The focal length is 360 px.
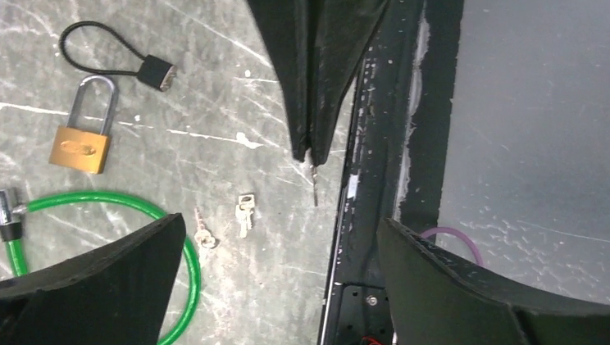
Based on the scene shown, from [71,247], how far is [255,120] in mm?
263

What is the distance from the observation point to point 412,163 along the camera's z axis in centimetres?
44.4

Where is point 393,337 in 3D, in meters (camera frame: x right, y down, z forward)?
(0.106, 0.198, 0.421)

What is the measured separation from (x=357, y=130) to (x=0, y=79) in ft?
1.414

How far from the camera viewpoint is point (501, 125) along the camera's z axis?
462mm

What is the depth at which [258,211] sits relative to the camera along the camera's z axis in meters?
0.427

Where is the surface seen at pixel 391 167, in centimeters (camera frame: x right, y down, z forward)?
(10.8, -0.6, 44.5)

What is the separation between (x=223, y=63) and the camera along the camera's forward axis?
0.434m

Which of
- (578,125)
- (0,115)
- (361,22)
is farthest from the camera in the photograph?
(578,125)

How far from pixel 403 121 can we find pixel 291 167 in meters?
0.153

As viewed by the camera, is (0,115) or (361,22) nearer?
(361,22)

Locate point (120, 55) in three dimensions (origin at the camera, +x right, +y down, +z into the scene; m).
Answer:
(-0.223, -0.142, 0.422)

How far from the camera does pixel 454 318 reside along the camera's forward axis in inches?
3.10

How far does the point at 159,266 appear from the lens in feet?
0.393

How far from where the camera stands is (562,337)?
0.049 meters

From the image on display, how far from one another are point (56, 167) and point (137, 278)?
39.1cm

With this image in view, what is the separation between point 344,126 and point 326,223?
0.122m

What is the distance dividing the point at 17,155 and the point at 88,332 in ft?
1.432

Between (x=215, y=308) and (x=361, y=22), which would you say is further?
(x=215, y=308)

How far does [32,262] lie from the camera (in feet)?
1.298

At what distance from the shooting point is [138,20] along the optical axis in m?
0.428

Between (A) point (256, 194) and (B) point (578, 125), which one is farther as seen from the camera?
(B) point (578, 125)

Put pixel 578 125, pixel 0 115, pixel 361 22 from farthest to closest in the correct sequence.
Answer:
1. pixel 578 125
2. pixel 0 115
3. pixel 361 22
